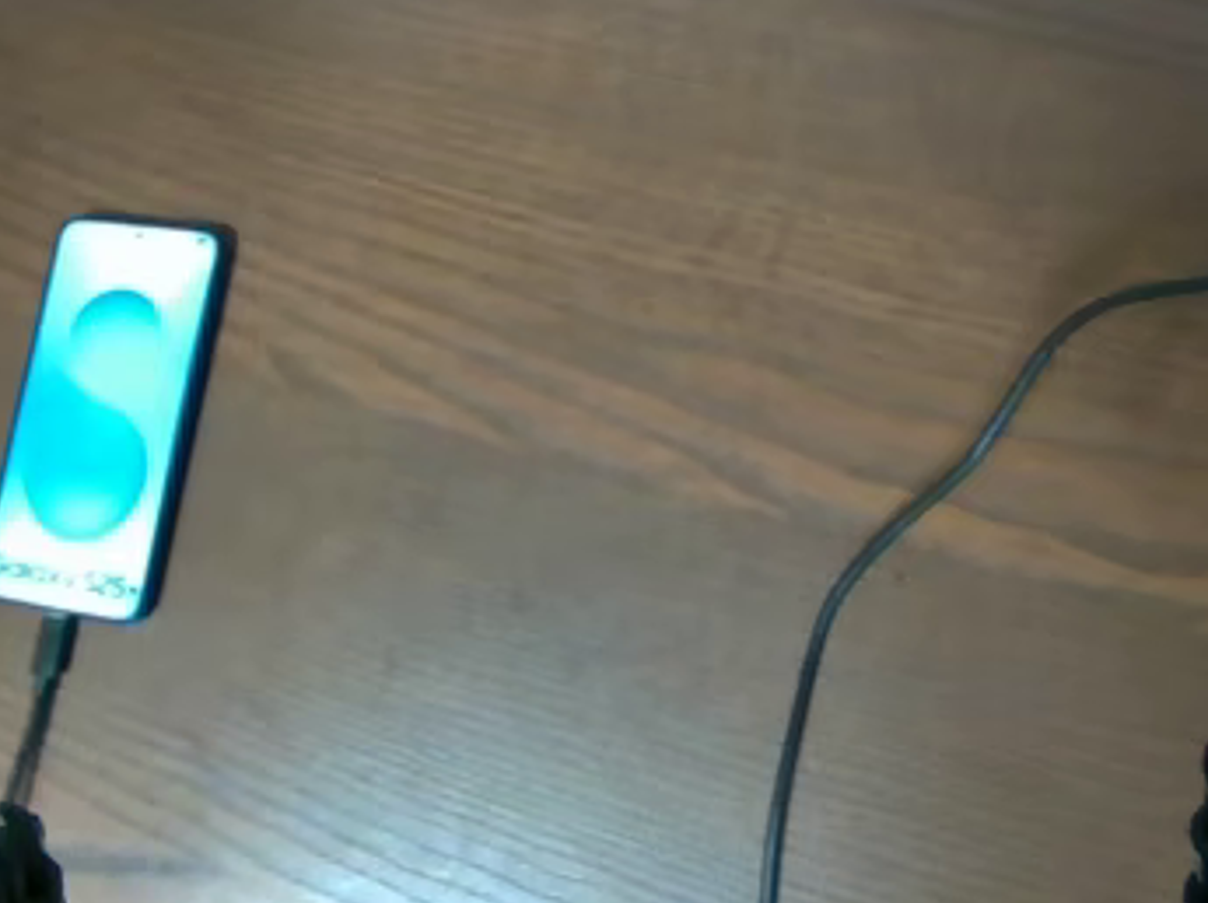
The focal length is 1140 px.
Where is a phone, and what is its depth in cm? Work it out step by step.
Pixel: (138, 271)
Edges: (63, 609), (149, 219)
Size in pixels = √((149 − 63)² + (609 − 219)²) = 399 px
Actual size ≈ 15.7 cm
Distance from the camera = focal length × actual size / size in pixels = 1140 × 15.7 / 399 = 44.9 cm
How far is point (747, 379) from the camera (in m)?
0.413
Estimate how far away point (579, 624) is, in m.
0.409
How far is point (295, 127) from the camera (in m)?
0.459
